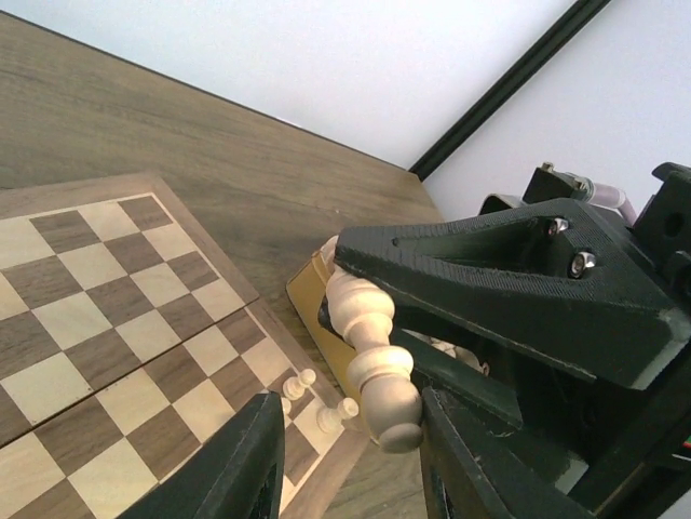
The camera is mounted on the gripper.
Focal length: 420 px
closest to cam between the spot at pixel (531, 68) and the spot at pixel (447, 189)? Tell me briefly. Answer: The spot at pixel (531, 68), I think.
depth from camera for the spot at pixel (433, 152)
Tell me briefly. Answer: It's about 34 inches away.
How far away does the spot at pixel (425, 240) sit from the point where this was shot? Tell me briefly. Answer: The spot at pixel (425, 240) sits about 5 inches away.
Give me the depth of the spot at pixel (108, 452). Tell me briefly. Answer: Maybe 8 inches.
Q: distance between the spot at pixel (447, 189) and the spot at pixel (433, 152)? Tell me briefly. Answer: The distance is about 3 inches.
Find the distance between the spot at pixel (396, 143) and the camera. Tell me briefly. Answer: Estimated at 32 inches.
